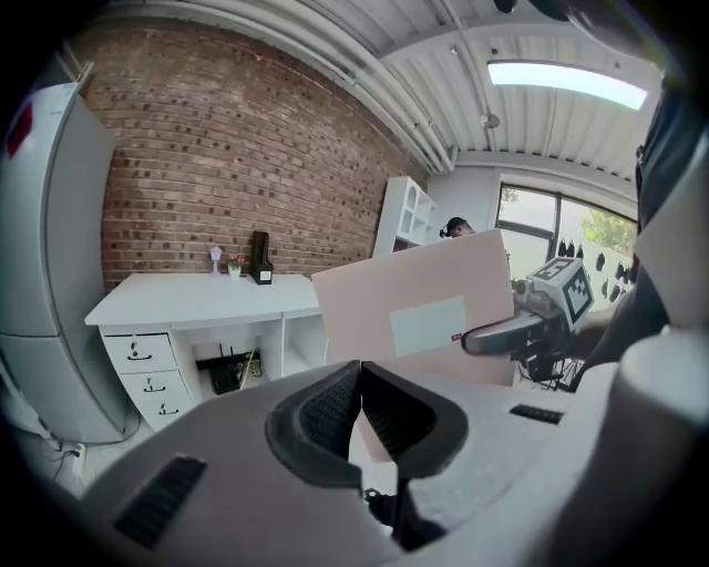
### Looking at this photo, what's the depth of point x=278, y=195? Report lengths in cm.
106.6 cm.

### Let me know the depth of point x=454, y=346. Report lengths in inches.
6.9 in.

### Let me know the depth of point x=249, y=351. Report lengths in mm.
1161 mm.

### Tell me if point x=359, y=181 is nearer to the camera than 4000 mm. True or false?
True.

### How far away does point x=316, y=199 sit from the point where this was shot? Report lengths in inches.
50.4 in.

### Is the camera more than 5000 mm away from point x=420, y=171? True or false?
False.

